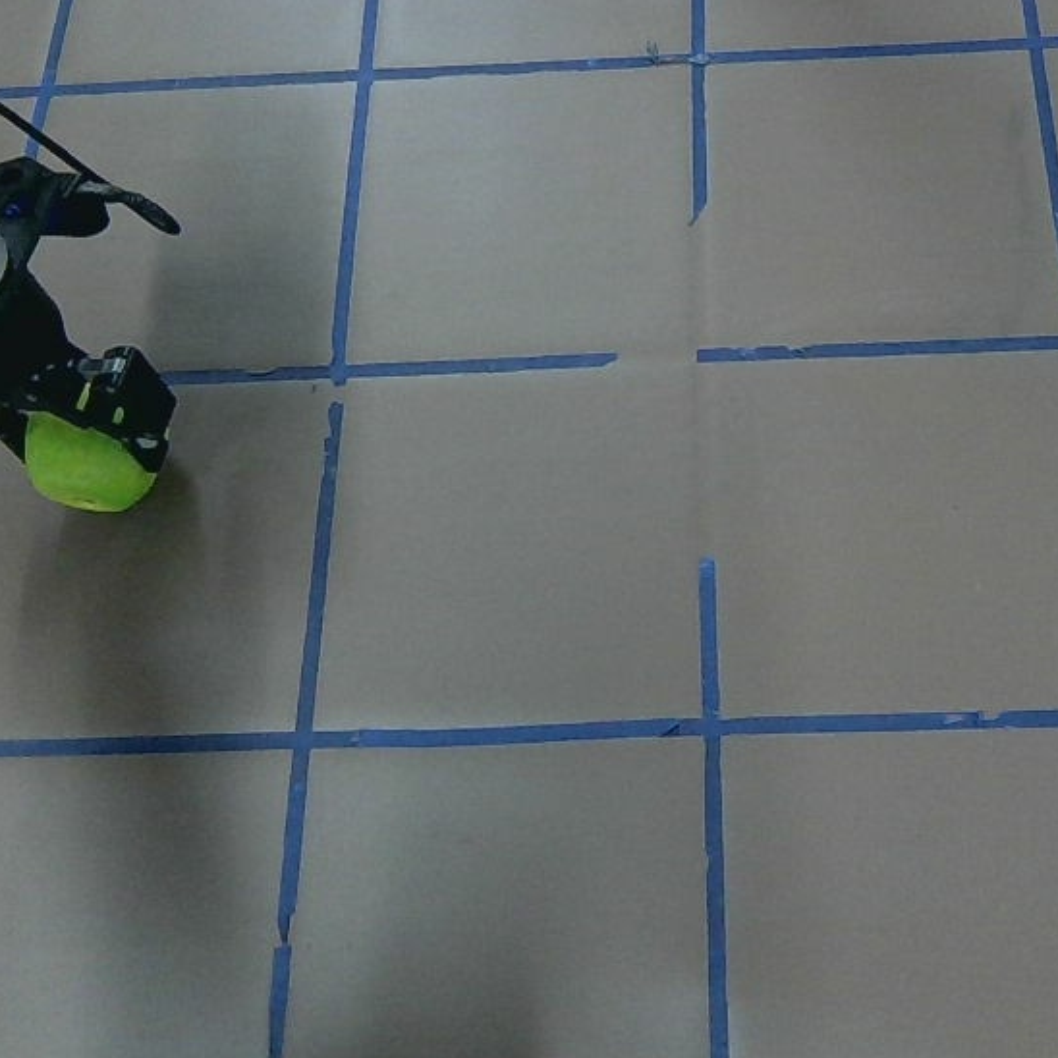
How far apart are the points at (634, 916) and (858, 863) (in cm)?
12.7
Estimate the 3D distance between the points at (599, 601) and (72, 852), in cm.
33.3
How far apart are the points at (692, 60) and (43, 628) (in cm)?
57.7
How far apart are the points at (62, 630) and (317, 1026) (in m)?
0.285
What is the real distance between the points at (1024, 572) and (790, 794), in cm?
19.4
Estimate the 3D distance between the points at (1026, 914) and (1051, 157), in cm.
49.3
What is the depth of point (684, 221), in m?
0.928
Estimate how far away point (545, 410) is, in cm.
87.2
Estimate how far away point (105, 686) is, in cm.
81.1
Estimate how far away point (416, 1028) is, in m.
0.726
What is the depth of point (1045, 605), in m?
0.802
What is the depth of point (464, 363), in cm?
89.4
